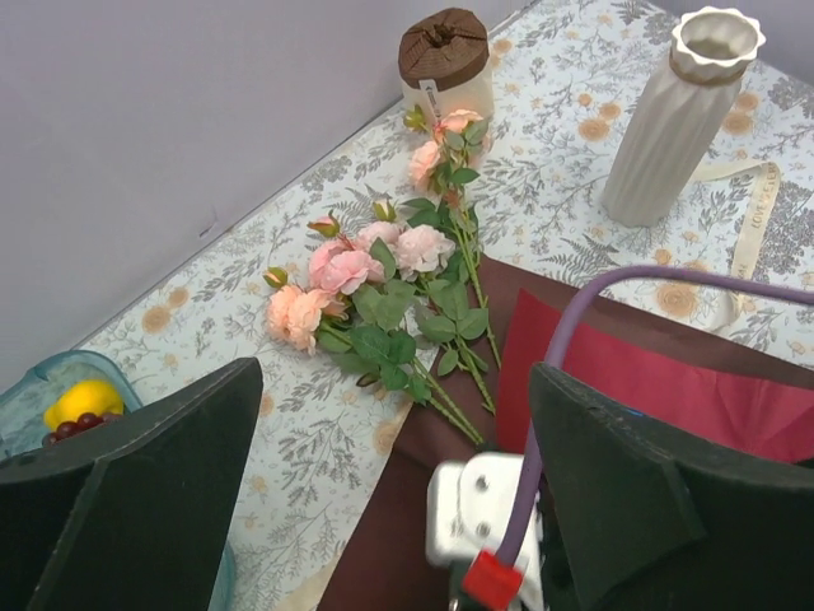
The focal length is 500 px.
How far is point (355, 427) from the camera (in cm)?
56.8
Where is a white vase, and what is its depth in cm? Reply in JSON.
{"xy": [691, 92], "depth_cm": 43.3}
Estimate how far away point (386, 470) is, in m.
0.54
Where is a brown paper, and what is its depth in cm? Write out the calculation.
Position in the image: (445, 50)
Endpoints: (399, 69), (486, 32)
Apparent span = √((486 − 399)² + (69 − 32)²) = 95 px
Actual span ≈ 11.6 cm
Distance = focal length × actual span ÷ apparent span = 500 × 11.6 ÷ 95 = 61.1 cm
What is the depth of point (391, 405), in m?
0.57
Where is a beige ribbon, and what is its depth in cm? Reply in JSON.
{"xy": [767, 181], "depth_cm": 61.6}
